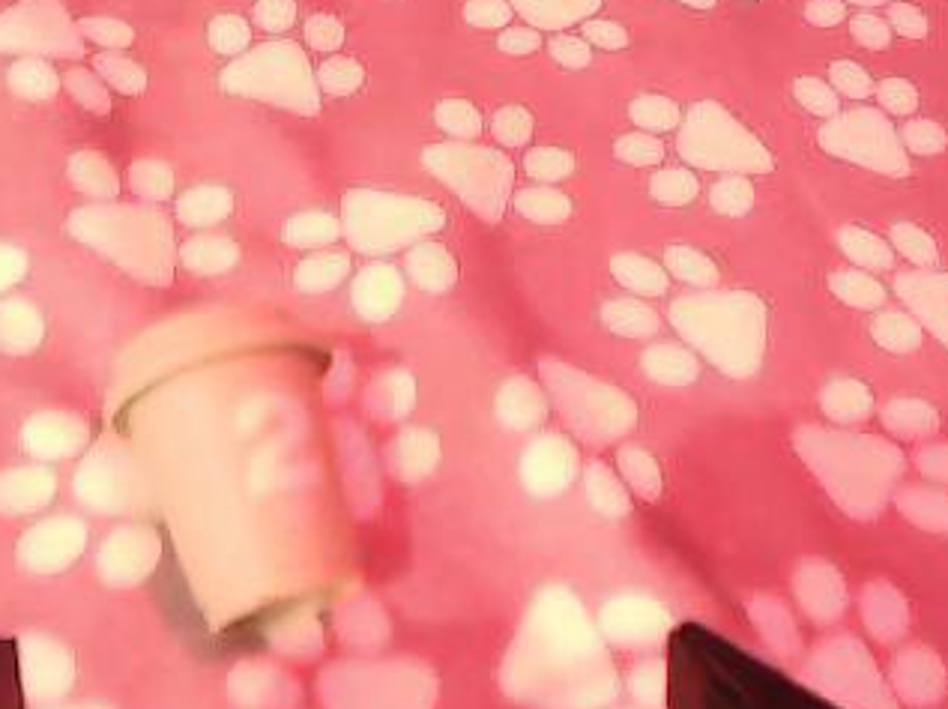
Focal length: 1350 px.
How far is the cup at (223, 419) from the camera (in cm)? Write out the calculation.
True size ≈ 4.5 cm
Endpoints: (207, 310), (253, 621)
Size in pixels = √((253 − 207)² + (621 − 310)²) = 314 px
Distance = focal length × true size / size in pixels = 1350 × 4.5 / 314 = 19.3 cm
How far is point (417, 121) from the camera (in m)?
0.270
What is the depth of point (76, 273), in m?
0.237
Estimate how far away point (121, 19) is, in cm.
27.5
